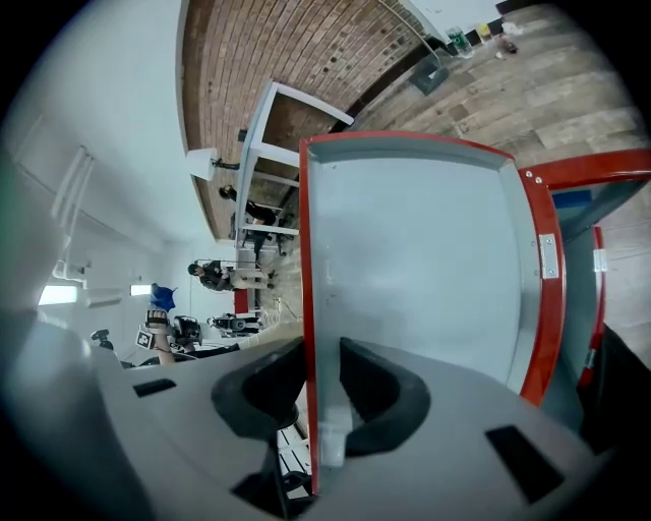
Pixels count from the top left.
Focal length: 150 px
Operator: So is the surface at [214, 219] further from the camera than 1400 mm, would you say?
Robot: Yes.
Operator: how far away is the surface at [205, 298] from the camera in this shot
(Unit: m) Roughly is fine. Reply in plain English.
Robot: The camera is separated from the surface at [205, 298] by 3.81 m.
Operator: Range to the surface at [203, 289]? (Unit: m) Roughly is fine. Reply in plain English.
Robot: The surface at [203, 289] is at a depth of 3.80 m.
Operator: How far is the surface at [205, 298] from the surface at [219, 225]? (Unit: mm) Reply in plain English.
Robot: The distance from the surface at [205, 298] to the surface at [219, 225] is 2261 mm.
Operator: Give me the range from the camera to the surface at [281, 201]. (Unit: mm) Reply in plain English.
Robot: The camera sees the surface at [281, 201] at a depth of 2451 mm.
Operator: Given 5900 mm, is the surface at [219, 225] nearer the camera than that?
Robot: Yes.
